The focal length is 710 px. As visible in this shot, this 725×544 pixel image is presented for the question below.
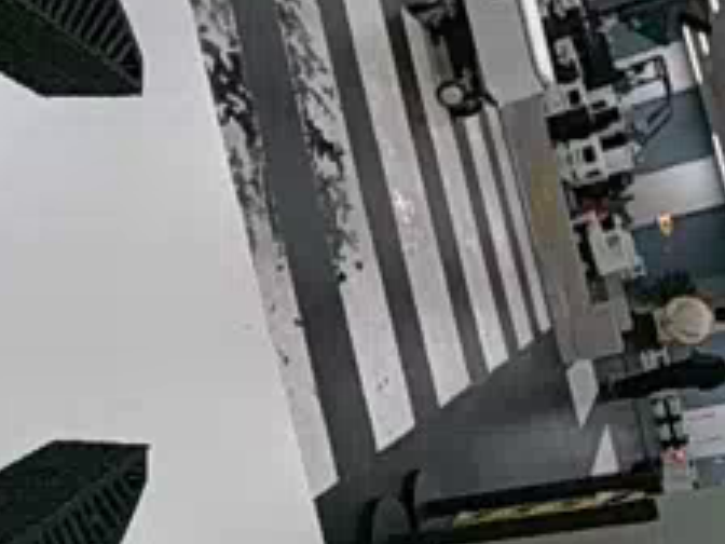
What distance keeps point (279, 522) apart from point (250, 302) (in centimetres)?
18.2

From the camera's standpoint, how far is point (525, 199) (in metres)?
6.586

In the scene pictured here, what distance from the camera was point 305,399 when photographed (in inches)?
84.39

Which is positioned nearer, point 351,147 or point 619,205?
point 351,147

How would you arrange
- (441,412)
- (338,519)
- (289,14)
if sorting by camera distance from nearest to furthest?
(338,519) → (289,14) → (441,412)

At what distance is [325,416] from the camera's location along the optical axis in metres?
2.229

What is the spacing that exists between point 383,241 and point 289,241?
80.5 centimetres

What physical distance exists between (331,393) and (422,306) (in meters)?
1.095

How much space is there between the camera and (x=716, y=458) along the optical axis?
13.532 meters

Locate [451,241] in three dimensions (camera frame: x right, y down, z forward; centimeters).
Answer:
(50.7, -17.5, 396.3)

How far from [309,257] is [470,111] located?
2735 mm

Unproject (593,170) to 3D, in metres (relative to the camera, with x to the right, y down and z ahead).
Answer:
(2.983, -1.316, 8.893)

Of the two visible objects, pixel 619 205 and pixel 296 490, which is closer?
pixel 296 490

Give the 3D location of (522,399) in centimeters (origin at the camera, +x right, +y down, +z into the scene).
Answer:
(107.4, 85.5, 465.9)

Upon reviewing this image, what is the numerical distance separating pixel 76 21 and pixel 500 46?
4.447m

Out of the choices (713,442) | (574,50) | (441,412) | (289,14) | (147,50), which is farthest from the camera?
(713,442)

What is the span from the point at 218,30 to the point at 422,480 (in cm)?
181.0

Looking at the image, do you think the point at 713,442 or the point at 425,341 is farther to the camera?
the point at 713,442

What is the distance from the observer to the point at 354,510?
2.249 metres

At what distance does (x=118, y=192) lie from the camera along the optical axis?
49.7 centimetres

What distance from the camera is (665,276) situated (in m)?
13.620

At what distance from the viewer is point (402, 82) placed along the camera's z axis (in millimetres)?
3856

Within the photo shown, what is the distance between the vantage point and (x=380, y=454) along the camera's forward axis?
252.1 centimetres
